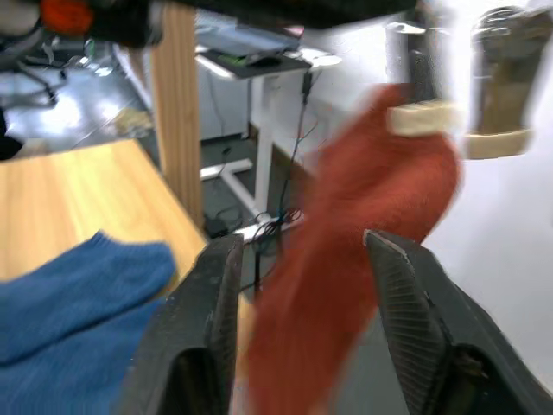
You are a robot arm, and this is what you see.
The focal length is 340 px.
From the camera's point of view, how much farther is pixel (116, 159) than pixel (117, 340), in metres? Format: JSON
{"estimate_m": 0.230}
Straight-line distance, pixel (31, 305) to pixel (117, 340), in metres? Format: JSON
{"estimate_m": 0.078}
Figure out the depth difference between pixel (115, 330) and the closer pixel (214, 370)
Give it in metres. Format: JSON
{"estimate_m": 0.198}
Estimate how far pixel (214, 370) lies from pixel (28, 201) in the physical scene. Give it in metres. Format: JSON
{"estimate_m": 0.436}
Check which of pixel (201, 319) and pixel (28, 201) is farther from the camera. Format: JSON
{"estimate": "pixel (28, 201)"}
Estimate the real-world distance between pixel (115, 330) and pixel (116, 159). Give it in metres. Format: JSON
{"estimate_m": 0.298}
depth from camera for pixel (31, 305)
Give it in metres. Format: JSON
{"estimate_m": 0.267}
